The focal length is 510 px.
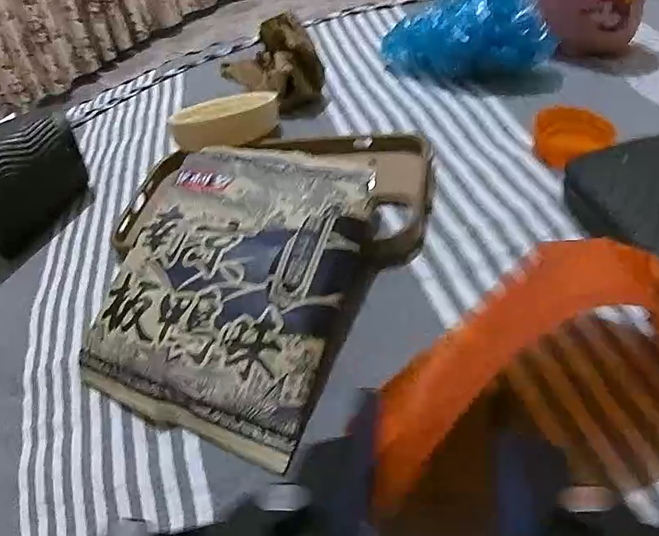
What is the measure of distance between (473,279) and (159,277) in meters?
0.12

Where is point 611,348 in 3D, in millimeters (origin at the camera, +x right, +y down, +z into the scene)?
(89, 26, 144)

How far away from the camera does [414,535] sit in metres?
0.12

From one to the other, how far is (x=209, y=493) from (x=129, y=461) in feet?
0.12

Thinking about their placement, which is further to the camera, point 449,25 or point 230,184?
point 449,25

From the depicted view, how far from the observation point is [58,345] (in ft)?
0.67

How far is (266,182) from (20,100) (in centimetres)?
218.9

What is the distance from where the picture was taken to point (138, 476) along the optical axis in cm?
15.3

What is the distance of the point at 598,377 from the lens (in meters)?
0.14

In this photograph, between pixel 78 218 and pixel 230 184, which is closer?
pixel 230 184

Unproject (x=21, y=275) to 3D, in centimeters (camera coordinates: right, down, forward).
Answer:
(-17.5, 0.3, 24.9)

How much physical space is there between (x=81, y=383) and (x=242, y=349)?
80mm

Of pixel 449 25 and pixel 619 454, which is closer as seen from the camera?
pixel 619 454

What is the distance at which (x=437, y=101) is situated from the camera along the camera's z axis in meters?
0.27

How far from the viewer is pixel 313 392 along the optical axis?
161 millimetres

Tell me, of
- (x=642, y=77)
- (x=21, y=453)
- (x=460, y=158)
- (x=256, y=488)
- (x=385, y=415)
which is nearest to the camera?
(x=385, y=415)

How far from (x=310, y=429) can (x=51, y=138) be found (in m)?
0.22

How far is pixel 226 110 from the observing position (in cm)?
28.2

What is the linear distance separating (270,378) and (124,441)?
62 mm

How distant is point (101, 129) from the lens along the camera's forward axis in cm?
35.2

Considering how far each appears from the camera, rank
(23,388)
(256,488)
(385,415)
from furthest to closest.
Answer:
1. (23,388)
2. (256,488)
3. (385,415)

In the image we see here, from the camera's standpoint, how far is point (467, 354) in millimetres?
94

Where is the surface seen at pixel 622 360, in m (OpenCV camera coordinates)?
(0.091, 0.030, 0.140)
